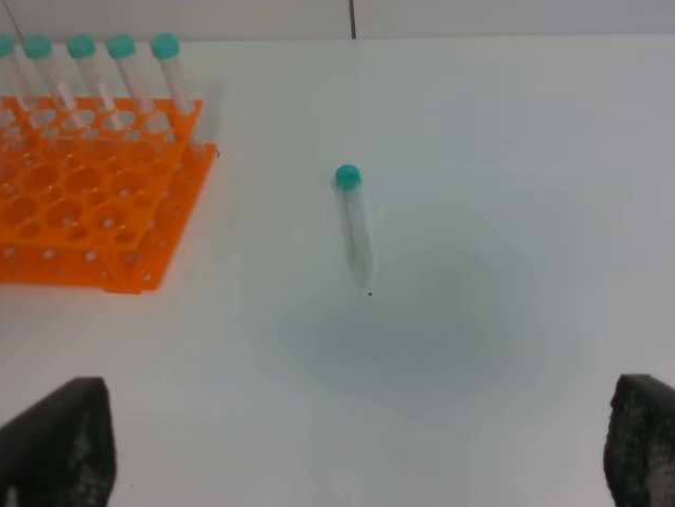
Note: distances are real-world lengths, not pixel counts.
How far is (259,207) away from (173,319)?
0.09 meters

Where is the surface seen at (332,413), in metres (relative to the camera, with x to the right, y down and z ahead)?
(-0.003, 0.077, 0.314)

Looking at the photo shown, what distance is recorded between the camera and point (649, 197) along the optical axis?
406mm

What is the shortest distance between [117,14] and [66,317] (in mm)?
316

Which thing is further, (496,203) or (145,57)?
(145,57)

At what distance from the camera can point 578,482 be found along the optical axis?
28.8cm

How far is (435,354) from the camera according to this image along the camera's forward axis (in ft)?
1.09

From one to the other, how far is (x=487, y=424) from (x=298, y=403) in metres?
0.09

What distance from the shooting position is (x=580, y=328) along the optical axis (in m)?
0.34

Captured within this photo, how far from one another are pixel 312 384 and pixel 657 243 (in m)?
0.22

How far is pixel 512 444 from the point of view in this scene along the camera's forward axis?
0.30 m

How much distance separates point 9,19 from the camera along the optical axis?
0.57 meters

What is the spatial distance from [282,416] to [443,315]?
102 mm

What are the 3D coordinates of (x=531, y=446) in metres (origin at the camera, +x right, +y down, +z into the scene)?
(0.089, 0.089, 0.300)

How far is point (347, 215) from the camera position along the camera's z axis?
0.40 metres

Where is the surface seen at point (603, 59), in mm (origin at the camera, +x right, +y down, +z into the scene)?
(206, -150, 508)

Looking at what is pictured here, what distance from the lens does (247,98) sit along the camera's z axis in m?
0.48

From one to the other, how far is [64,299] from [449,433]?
22.0cm

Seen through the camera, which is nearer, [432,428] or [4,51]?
[432,428]

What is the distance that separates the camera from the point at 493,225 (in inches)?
15.46
